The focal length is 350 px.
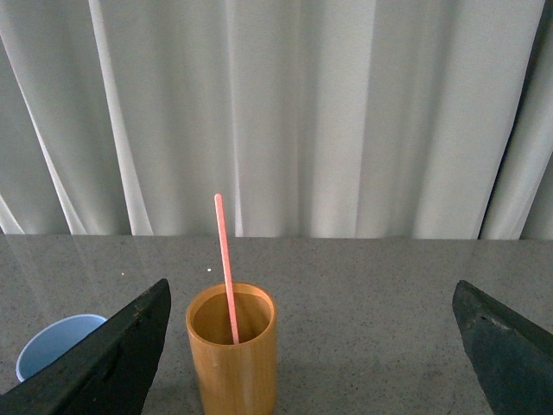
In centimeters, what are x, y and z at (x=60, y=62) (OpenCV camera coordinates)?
(-32.9, -22.6, 51.6)

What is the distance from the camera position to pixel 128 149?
552 mm

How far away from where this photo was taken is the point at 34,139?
1.924 ft

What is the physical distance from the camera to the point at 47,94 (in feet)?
1.71

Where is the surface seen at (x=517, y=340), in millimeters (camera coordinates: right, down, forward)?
(53, 28, 75)

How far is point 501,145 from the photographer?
0.56 metres

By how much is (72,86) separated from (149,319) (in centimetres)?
58.3

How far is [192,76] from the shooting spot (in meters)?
0.54

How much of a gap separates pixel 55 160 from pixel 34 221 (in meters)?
0.17

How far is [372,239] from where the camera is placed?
631 millimetres

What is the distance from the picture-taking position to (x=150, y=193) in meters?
0.61

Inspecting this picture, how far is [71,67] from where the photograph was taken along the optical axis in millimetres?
528

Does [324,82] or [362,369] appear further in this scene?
[324,82]

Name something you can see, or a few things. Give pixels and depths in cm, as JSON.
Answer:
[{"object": "blue cup", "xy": [52, 341], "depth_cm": 32.9}, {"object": "holder", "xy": [232, 358], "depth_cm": 28.1}, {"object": "chopstick", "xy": [226, 264], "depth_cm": 33.2}]

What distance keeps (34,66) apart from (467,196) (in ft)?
2.36

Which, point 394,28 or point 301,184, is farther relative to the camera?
point 301,184

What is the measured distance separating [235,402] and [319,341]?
6.13 inches

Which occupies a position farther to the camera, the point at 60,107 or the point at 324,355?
the point at 60,107
